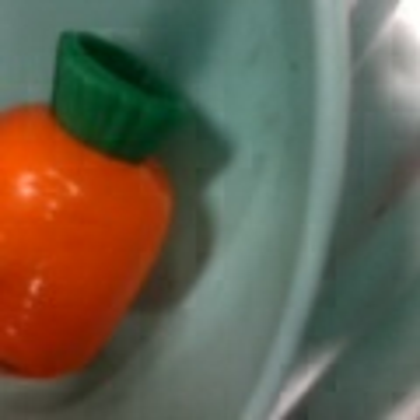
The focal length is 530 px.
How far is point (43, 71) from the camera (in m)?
0.104
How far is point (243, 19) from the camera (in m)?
0.087
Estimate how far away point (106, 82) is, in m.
0.071
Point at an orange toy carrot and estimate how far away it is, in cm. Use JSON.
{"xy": [85, 208], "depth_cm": 7.6}
